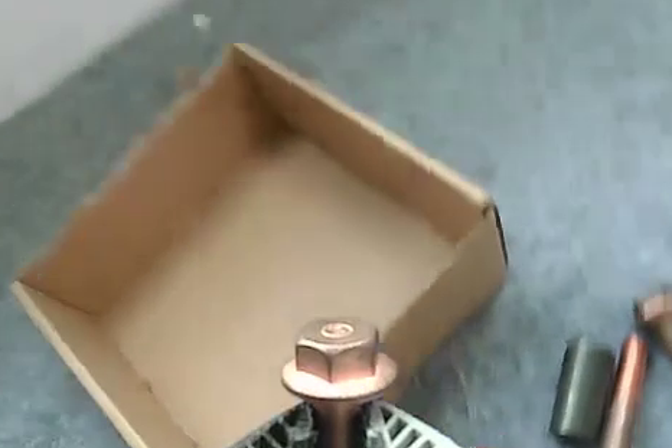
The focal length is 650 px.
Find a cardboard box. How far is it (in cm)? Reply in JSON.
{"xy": [268, 211], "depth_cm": 32.1}
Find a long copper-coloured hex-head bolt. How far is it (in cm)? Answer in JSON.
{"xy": [656, 311], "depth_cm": 23.8}
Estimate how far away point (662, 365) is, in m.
0.243
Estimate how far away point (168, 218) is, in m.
0.323
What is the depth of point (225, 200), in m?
0.332
